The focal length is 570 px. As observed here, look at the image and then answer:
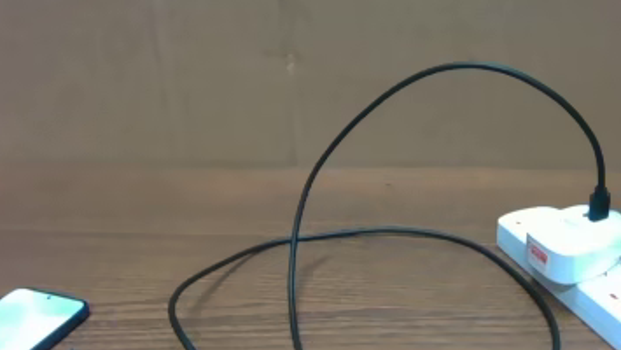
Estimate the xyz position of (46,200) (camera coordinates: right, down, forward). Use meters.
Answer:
(-0.279, 0.027, 0.630)

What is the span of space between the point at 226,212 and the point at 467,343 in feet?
0.933

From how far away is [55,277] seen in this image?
19.14 inches

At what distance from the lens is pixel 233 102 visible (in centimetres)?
64.9

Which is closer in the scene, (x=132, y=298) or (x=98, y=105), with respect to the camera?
(x=132, y=298)

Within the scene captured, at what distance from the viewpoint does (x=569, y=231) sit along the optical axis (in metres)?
0.368

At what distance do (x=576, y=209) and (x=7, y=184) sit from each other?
0.608 meters

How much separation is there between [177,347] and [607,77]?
0.470 m

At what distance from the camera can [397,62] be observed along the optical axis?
1.934 feet

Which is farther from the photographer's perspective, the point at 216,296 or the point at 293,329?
the point at 216,296

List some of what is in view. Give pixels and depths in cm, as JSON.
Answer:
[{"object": "white adaptor", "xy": [565, 245], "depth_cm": 35.9}]

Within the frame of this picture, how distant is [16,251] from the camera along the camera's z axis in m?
0.534

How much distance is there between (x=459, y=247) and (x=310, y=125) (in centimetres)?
24.1

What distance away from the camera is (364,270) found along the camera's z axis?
451mm

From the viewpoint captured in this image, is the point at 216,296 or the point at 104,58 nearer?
the point at 216,296

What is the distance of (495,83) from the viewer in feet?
1.883

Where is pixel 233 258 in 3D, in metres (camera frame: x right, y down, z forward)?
(-0.063, 0.069, 0.479)

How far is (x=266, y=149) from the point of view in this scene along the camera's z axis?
2.168ft
